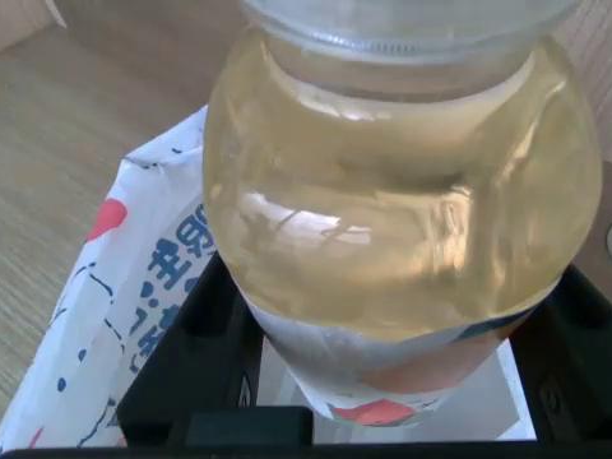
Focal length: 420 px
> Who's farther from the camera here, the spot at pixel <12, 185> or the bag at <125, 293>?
the spot at pixel <12, 185>
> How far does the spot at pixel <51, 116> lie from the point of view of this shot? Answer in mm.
380 millimeters
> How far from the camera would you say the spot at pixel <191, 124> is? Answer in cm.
22.7 centimeters
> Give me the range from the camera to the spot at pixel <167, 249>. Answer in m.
0.241 meters
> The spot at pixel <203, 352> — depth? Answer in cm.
8.1 centimeters
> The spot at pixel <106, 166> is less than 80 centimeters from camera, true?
yes
